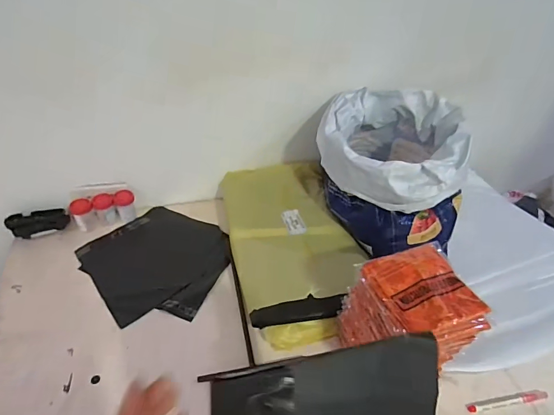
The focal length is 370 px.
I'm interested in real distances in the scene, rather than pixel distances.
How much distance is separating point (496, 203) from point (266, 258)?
689mm

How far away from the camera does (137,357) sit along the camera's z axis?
0.63 metres

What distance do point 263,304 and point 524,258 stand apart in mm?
668

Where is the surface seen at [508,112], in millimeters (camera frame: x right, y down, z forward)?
(859, -354, 1375)

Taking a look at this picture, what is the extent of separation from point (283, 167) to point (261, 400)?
725mm

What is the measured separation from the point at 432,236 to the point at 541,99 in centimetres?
89.8

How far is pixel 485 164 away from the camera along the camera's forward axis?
55.42 inches

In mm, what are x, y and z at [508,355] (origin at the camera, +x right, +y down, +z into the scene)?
(425, 272, 681)

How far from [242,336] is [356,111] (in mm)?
526

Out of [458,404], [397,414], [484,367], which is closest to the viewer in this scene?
[397,414]

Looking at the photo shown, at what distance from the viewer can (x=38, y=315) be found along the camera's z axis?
0.68 m

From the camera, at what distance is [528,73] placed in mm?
1309

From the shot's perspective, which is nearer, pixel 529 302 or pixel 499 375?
pixel 499 375

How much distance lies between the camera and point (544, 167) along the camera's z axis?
1296 millimetres

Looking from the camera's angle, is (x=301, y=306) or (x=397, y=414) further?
(x=301, y=306)

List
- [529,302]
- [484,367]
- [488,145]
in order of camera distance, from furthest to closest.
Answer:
1. [488,145]
2. [529,302]
3. [484,367]

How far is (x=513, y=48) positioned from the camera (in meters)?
1.35

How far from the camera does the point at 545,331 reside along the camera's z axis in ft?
2.35

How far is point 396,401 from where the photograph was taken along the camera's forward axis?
26.8cm

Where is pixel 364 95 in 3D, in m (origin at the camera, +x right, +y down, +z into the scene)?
(0.197, -0.253, 0.835)

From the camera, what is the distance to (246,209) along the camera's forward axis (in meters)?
0.87

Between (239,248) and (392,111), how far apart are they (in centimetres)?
45.7

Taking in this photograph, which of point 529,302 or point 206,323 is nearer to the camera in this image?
point 206,323
